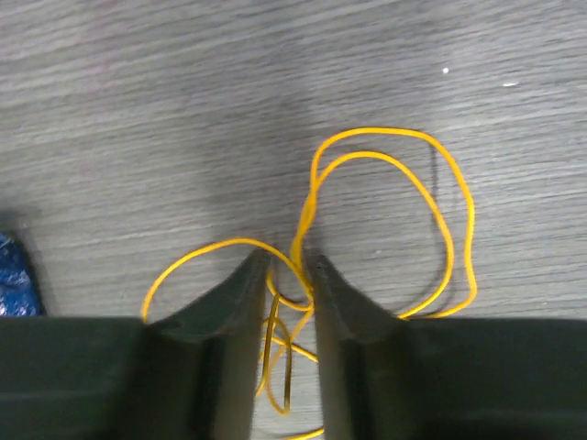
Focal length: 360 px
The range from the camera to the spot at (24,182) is 6 inches.
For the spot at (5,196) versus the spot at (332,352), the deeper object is the spot at (5,196).
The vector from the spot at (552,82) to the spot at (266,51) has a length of 4 inches.
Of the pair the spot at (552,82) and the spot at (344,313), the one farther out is the spot at (552,82).
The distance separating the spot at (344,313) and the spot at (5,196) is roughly 6 inches.
